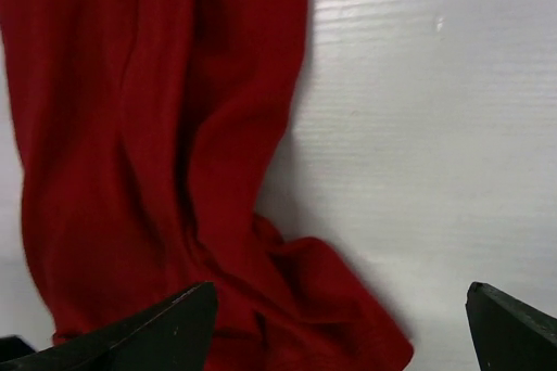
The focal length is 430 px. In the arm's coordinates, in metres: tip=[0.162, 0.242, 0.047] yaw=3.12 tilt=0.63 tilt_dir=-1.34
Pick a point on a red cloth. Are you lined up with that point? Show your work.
Red cloth: pixel (151, 81)
Spot straight below the gripper: (360, 253)
Gap right in the image: about -0.078 m
Gap up in the image: about 0.074 m
Image right, in the arm's axes = (cos(yaw), sin(yaw)) = (cos(3.12), sin(3.12)) = (-1.000, 0.022)
Image up, in the arm's axes = (-sin(yaw), cos(yaw)) = (-0.022, -1.000)
Move = gap right * image right + gap up * image up = -0.078 * (-1.000, 0.022) + 0.074 * (-0.022, -1.000) = (0.076, -0.076) m
New position = tip + move = (0.162, 0.242) + (0.076, -0.076) = (0.238, 0.166) m
Distance to move = sqrt(0.076^2 + (-0.076)^2) = 0.107 m
Lined up (within 0.02 m)? 0.107 >= 0.02, so no
